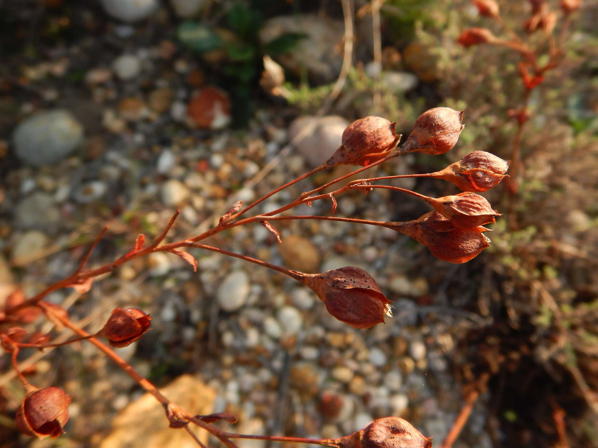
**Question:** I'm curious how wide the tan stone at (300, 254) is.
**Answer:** Approx. 8 mm.

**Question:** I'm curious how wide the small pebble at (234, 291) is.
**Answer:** Approx. 7 mm.

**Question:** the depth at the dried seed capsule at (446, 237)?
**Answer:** Approx. 69 mm.

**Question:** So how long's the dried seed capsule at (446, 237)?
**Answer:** Approx. 13 mm.

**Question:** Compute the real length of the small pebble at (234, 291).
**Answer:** Approx. 10 mm.

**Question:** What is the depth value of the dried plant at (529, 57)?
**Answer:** Approx. 101 mm.

